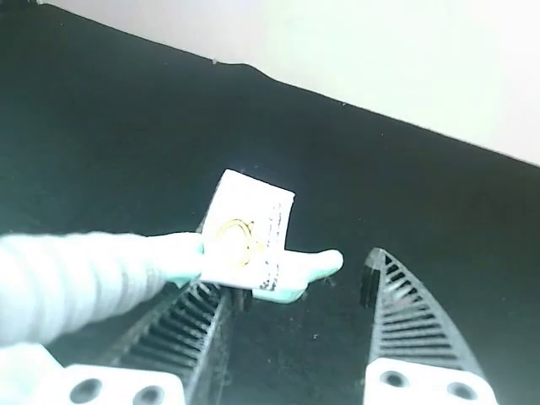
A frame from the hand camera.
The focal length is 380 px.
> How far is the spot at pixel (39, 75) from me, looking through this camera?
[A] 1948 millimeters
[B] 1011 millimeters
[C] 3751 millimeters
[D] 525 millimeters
[D] 525 millimeters
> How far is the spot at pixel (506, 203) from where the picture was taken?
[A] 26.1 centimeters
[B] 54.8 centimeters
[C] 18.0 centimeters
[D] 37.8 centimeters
[D] 37.8 centimeters
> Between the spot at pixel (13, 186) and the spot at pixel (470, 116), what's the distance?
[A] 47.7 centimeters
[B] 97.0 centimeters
[A] 47.7 centimeters
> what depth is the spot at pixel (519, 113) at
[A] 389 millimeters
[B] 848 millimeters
[A] 389 millimeters
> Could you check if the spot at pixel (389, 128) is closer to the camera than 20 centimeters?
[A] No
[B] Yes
[A] No
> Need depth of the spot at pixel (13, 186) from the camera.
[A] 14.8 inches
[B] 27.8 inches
[A] 14.8 inches
